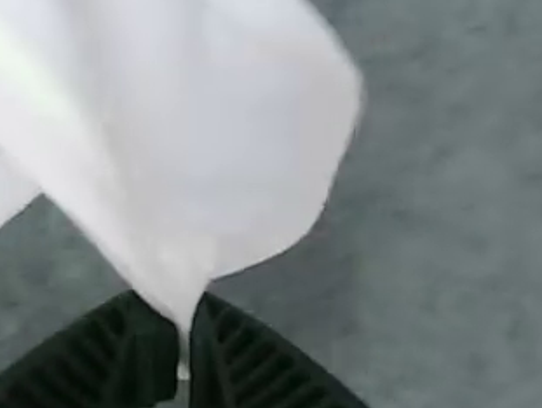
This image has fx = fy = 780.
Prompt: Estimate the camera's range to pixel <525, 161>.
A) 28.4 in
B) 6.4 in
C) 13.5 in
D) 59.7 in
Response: C) 13.5 in

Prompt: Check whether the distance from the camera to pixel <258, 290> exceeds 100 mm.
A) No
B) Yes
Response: B) Yes

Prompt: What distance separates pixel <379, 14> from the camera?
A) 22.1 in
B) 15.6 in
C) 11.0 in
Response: C) 11.0 in

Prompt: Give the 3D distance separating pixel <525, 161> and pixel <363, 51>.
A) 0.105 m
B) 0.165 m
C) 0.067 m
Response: A) 0.105 m

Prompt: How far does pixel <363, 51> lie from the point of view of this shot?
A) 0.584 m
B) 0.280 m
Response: B) 0.280 m

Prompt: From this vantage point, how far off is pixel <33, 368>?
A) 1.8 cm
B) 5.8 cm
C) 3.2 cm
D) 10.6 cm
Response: D) 10.6 cm

